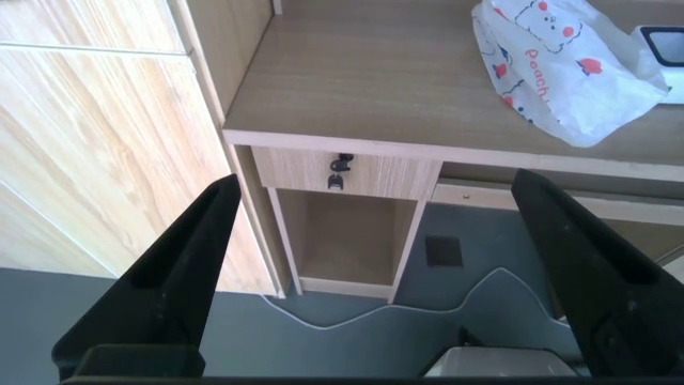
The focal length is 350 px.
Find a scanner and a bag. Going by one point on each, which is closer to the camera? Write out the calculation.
Scanner: at (667, 43), depth ≈ 53.8 cm
Bag: at (578, 70), depth ≈ 43.3 cm
Compare the depths: 43.3 < 53.8
Answer: bag
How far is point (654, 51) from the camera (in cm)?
53.1
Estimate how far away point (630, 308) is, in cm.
7.8
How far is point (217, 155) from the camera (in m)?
0.535
